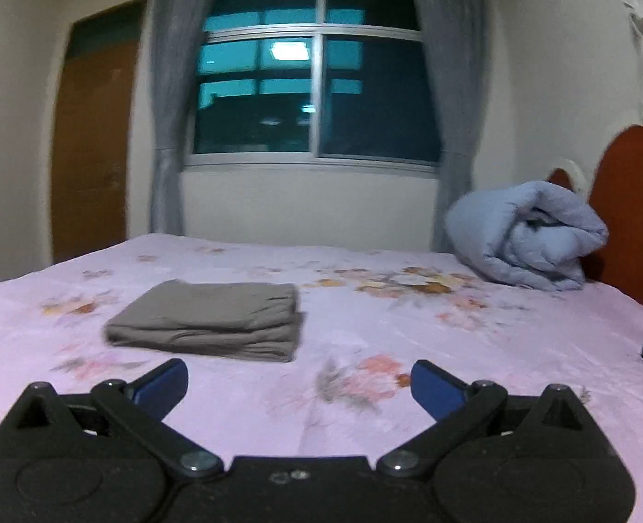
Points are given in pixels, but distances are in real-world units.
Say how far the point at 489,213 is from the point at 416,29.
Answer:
About 164.3cm apart.
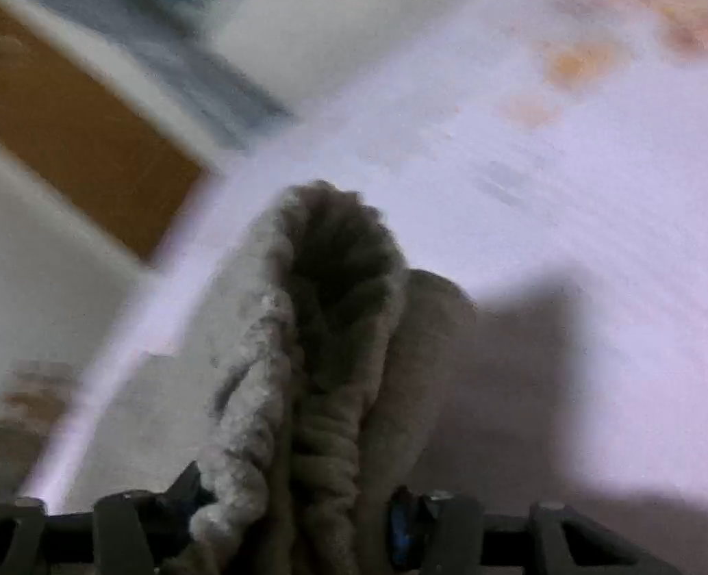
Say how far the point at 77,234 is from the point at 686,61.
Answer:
About 269.3cm apart.
